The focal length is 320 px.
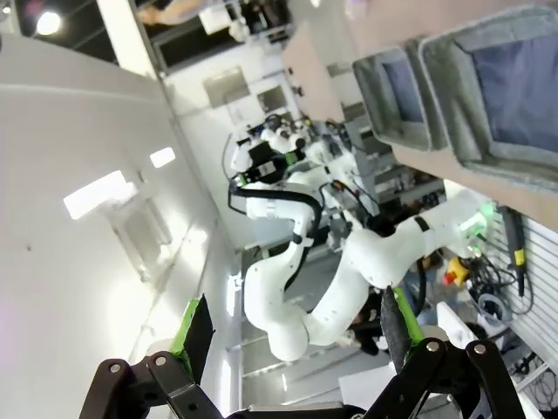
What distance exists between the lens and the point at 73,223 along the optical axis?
6.320 feet

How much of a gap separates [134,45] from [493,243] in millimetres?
5617

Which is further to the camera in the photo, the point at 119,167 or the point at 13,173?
the point at 119,167

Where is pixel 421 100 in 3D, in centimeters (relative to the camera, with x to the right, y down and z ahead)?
(26.5, -21.3, 51.5)

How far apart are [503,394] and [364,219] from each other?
2047 mm

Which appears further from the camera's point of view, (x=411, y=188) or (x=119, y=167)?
(x=119, y=167)

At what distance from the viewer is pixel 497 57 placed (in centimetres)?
34.5

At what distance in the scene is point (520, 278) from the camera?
64.2 cm

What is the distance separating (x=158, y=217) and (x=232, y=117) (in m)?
2.92

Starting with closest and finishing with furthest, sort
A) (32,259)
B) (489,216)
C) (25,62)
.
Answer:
(489,216) < (32,259) < (25,62)

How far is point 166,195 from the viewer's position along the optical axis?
3846 millimetres

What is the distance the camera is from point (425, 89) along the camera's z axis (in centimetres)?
50.8

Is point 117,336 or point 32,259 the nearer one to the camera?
point 32,259

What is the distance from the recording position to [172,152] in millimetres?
4666

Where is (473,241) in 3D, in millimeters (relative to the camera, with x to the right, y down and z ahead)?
(562, 68, 787)

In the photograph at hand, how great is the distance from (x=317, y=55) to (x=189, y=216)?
3254mm

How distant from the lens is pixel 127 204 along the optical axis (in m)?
2.82

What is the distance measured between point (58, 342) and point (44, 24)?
177.97 inches

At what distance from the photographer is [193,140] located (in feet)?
18.38

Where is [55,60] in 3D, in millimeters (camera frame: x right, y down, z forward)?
(-1976, -1400, 2110)

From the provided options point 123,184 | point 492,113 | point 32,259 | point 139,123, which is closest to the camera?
point 492,113

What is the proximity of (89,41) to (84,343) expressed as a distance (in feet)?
16.00

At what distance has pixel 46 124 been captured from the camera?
1.88 metres
